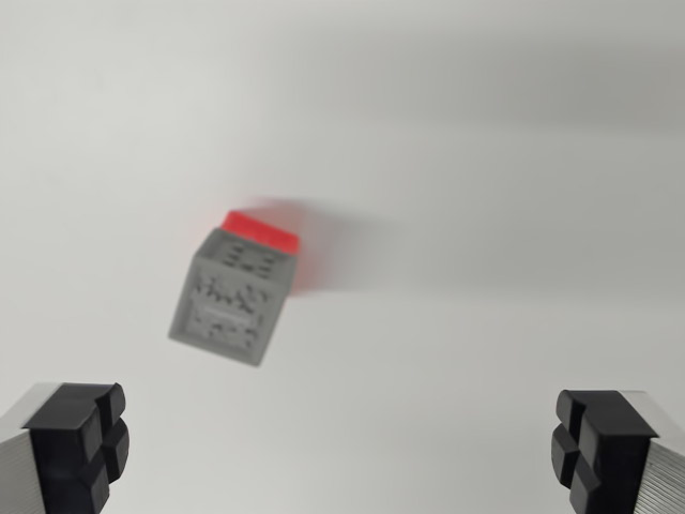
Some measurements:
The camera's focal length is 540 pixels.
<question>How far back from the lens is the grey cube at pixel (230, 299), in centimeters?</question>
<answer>Somewhere near 30.5 cm.</answer>
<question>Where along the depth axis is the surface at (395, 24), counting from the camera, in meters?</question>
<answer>The depth is 0.352 m.</answer>
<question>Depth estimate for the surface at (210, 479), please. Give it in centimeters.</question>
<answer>Estimated at 47.3 cm.</answer>
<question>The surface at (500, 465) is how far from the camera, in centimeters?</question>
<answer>47.0 cm.</answer>
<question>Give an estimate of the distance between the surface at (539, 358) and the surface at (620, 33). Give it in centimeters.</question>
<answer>Somewhere around 24.1 cm.</answer>
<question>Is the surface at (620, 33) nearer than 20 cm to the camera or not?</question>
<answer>nope</answer>
